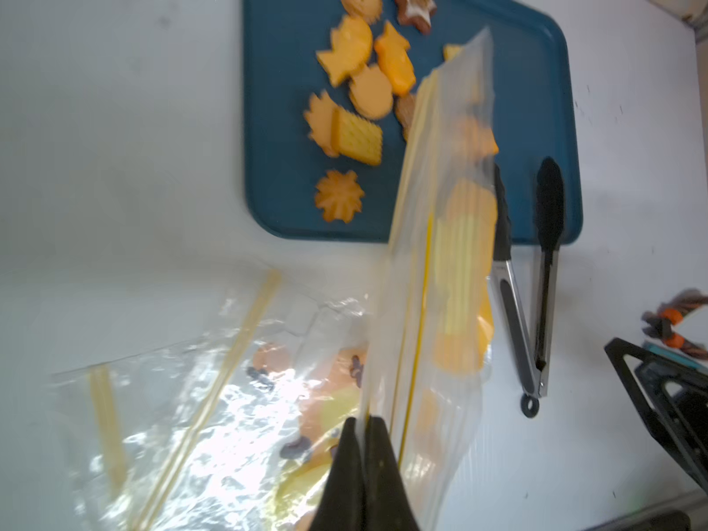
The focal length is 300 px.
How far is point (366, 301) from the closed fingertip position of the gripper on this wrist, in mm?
164

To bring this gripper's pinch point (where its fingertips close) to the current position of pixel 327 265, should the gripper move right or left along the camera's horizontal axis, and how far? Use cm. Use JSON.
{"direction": "left", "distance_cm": 2.6}

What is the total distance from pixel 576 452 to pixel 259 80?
475 mm

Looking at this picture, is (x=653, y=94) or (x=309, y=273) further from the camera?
(x=653, y=94)

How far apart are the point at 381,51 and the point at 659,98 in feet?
1.554

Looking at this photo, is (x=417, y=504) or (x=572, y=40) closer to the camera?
(x=417, y=504)

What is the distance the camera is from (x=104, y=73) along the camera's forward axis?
0.703 ft

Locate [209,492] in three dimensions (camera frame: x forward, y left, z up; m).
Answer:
(0.215, 0.102, -0.151)

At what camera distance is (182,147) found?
0.739 feet

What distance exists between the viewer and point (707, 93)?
475 mm

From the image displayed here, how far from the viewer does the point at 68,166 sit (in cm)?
20.5

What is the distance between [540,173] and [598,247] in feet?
0.441

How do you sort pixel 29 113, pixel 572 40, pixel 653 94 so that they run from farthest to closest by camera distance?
pixel 653 94 > pixel 572 40 > pixel 29 113

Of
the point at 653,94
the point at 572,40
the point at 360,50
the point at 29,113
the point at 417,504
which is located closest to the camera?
the point at 417,504

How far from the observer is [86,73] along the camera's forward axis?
0.692 feet

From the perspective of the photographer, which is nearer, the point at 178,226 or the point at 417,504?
the point at 417,504

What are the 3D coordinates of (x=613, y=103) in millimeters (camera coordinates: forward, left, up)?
(393, -359, 210)

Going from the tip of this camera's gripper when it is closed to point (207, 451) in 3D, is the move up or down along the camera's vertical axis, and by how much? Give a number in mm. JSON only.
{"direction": "down", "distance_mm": 74}

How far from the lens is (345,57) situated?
25.2 centimetres

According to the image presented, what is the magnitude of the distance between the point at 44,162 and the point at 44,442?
16.7 centimetres

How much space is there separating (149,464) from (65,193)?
0.585 ft

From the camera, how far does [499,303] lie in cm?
30.6

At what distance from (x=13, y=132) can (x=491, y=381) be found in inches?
16.33

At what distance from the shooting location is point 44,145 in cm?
20.2

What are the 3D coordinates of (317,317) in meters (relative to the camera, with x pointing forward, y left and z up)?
(0.245, 0.030, -0.040)

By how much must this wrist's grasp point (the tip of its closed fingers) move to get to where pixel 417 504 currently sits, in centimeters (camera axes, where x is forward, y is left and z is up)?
(7.5, -3.3, -8.0)

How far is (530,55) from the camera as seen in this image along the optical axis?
343 millimetres
